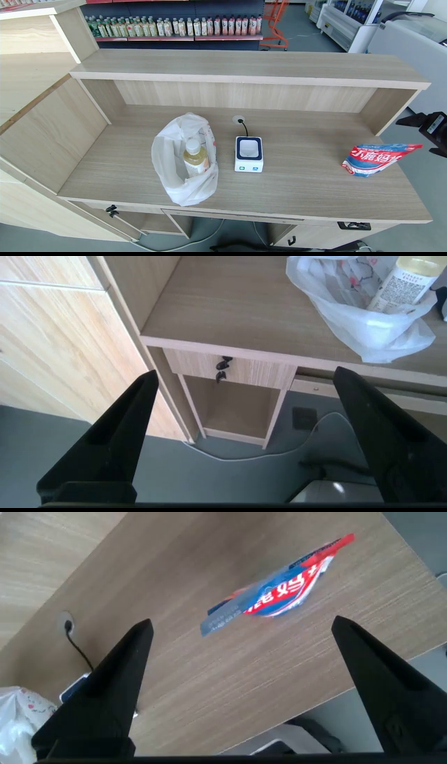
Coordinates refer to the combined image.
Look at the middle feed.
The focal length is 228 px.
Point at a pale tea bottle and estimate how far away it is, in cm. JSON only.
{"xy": [414, 281], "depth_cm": 34.0}
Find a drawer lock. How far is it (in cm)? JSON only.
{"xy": [223, 367], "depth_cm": 45.3}
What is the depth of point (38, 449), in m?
1.028
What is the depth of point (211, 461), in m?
0.976
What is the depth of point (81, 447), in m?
0.075
